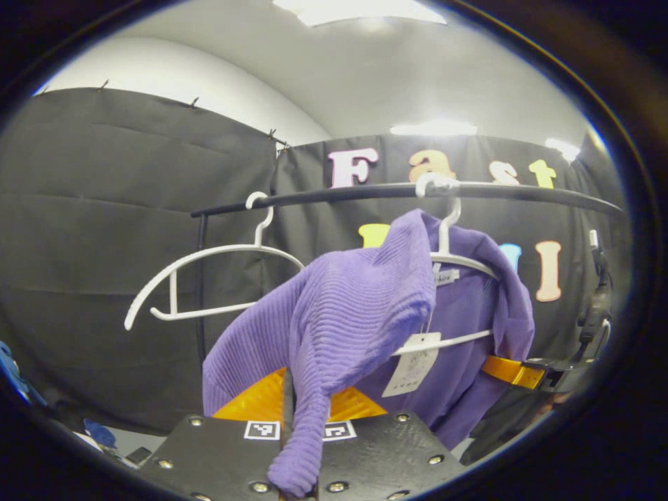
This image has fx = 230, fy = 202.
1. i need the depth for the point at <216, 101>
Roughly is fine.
49 inches
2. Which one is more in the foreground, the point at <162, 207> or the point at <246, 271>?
the point at <162, 207>
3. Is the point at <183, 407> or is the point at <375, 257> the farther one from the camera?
the point at <183, 407>
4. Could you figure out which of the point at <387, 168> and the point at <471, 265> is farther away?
the point at <387, 168>
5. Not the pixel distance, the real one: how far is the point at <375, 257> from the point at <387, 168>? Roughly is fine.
45 inches
